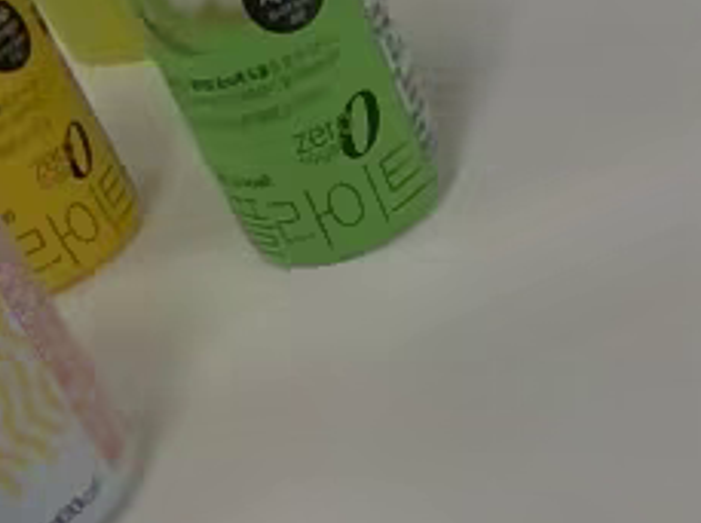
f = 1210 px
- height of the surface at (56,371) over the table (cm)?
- The surface at (56,371) is 3.9 centimeters above the table.
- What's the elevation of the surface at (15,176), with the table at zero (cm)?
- Relative to the table, the height of the surface at (15,176) is 4.0 centimeters.
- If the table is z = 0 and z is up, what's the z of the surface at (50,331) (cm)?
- The surface at (50,331) is 4.6 centimeters above the table.
